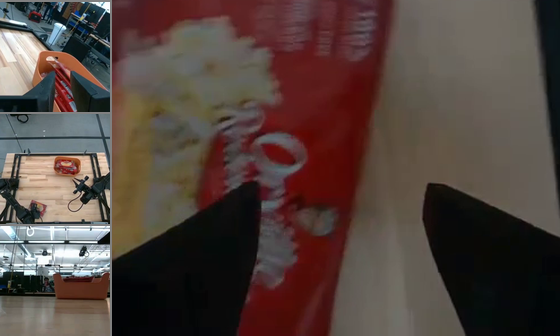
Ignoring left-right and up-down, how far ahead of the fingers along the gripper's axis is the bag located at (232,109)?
I'd say 0.9 inches.
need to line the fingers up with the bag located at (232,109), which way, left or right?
The answer is left.
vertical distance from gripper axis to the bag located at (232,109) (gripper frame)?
That's 0.8 inches up, gripper frame.
